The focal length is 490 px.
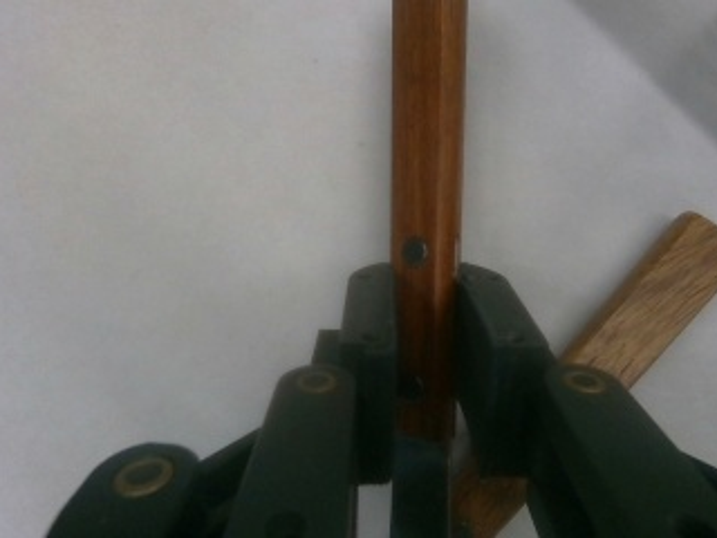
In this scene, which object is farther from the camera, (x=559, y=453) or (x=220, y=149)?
(x=220, y=149)

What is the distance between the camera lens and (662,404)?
11.1 centimetres

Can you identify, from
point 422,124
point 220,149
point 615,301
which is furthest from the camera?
point 220,149

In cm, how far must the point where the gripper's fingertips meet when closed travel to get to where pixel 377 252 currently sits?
1.6

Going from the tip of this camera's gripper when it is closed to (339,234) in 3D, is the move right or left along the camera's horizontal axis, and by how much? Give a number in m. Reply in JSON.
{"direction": "left", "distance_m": 0.019}

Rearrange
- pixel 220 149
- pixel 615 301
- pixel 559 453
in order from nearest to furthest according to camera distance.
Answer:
pixel 559 453, pixel 615 301, pixel 220 149

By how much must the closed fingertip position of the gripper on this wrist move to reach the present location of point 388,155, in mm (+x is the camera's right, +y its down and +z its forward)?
(-6, -35, 9)

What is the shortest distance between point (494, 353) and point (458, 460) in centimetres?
3.1

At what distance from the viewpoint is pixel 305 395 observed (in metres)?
0.07

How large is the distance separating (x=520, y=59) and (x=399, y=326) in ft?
0.26

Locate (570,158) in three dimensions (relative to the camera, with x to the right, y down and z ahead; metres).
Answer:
(0.052, -0.027, 0.117)

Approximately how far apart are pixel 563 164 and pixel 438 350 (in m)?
0.06

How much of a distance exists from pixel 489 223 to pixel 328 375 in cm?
6.6

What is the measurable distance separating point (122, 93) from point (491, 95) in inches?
3.73

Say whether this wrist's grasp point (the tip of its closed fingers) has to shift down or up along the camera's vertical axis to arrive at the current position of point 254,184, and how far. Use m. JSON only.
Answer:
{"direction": "up", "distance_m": 0.028}

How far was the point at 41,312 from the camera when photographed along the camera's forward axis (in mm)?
125

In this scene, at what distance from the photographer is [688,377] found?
0.11 metres

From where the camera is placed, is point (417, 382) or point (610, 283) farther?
point (610, 283)

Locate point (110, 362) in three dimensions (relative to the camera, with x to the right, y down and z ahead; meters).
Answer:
(-0.061, 0.023, 0.123)

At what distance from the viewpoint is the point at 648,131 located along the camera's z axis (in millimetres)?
116

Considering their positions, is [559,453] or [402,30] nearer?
[559,453]

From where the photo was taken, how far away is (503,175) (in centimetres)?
11.8

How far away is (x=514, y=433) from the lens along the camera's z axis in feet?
0.23

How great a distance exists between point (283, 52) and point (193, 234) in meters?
0.05

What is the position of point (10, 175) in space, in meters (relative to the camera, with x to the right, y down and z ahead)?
(-0.089, -0.024, 0.129)

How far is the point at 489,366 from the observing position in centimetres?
7.0

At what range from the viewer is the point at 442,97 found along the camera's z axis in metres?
0.08
